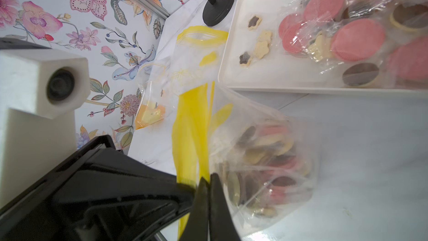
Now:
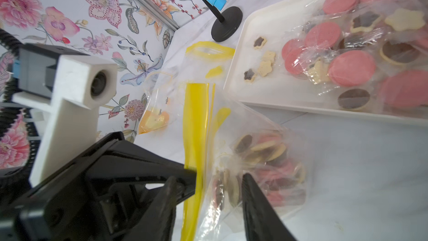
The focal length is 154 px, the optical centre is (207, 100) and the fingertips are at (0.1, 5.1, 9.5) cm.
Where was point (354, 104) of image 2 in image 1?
[361, 80]
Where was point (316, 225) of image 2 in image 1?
[323, 214]
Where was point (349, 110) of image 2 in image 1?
[356, 88]
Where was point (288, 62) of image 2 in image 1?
[285, 40]
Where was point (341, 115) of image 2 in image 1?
[347, 93]
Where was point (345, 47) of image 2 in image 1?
[349, 16]
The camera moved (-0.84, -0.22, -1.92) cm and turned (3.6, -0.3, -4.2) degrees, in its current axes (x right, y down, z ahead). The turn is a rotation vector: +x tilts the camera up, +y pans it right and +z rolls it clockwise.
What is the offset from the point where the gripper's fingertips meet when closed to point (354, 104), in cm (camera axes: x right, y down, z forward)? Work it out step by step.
Match in image 1: (361, 80)
Lens distortion: small
With the camera's turn undone = (361, 80) rotated by (-3.6, 0.3, 4.2) degrees = (363, 101)
Parallax in x = 363 − 354 = 9 px, too small to triangulate
Estimated depth ≈ 19.1 cm
Right of the camera ≈ 18.4 cm
Down from the camera ≈ 0.5 cm
Offset = (right, down, depth) − fingertips = (18.4, 0.5, 19.1) − (0.1, 5.1, 9.5) = (18.3, -4.6, 9.6) cm
Is that point where the fingertips would close? no
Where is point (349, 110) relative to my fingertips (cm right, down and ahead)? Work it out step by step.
Match in image 1: (356, 88)
Lens distortion: small
With the camera's turn undone = (356, 88) rotated by (-3.6, 0.3, 4.2) degrees = (358, 109)
Parallax in x = 358 − 349 = 9 px, too small to triangulate
Estimated depth ≈ 19.3 cm
Right of the camera ≈ 18.0 cm
Down from the camera ≈ 1.3 cm
Offset = (right, down, depth) − fingertips = (18.0, 1.3, 19.3) − (0.1, 5.1, 9.5) = (17.9, -3.8, 9.8) cm
Is that point where the fingertips would close? no
